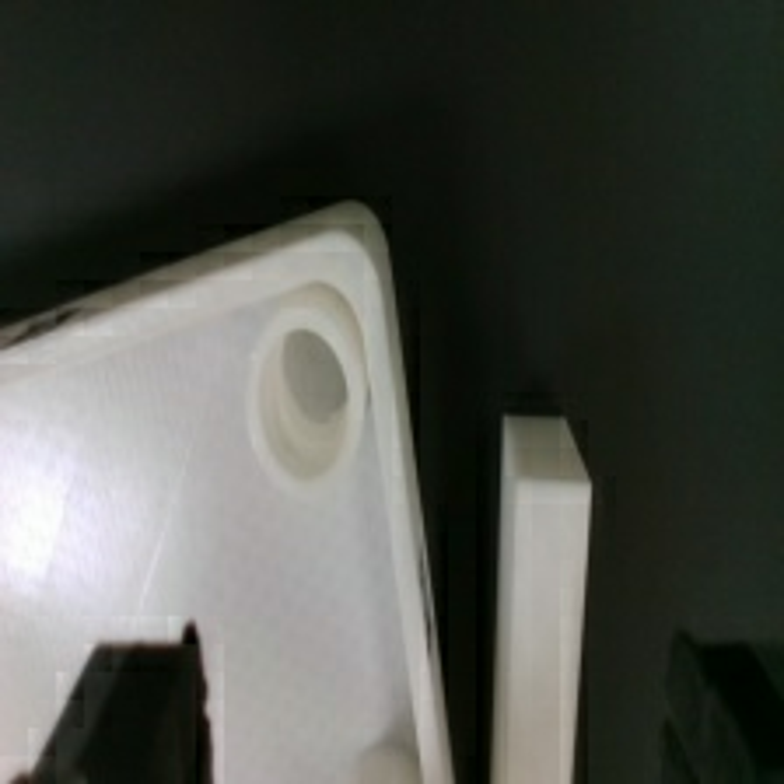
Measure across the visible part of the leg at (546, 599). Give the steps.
Real size ≈ 2.4 cm
Opposite edges: (499, 598), (583, 601)
Size in pixels = √((583 - 499)² + (601 - 598)²) = 84 px
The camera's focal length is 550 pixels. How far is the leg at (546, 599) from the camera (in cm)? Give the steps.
Distance from the camera = focal length · real size / size in pixels = 550 · 2.4 / 84 = 15.7 cm
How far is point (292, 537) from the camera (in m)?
0.192
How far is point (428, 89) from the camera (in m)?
0.166
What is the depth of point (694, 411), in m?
0.180
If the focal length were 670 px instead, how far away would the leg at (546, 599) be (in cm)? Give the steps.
Distance from the camera = focal length · real size / size in pixels = 670 · 2.4 / 84 = 19.1 cm
